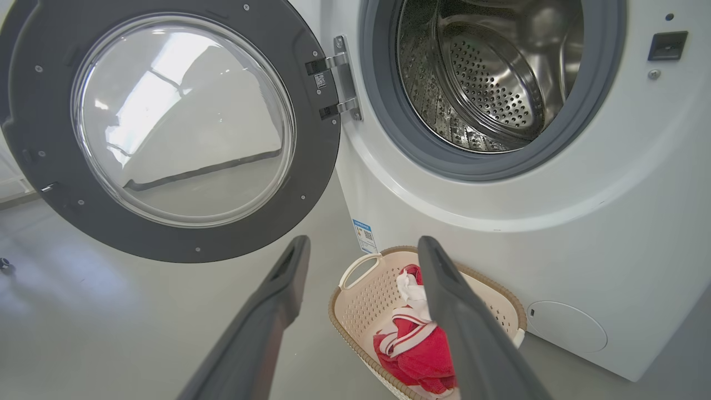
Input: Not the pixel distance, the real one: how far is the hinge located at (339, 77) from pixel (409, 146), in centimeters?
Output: Best guess: 16.5cm.
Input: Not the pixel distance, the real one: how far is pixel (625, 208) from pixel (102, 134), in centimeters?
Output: Best guess: 59.2cm.
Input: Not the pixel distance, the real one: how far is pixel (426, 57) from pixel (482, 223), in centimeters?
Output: Best guess: 40.4cm.
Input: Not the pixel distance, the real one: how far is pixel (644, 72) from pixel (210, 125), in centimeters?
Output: Best guess: 47.0cm.
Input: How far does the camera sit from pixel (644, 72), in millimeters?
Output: The camera is 219mm from pixel (644, 72).
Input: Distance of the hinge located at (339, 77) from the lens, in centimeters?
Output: The camera is 45.5cm from the hinge located at (339, 77).
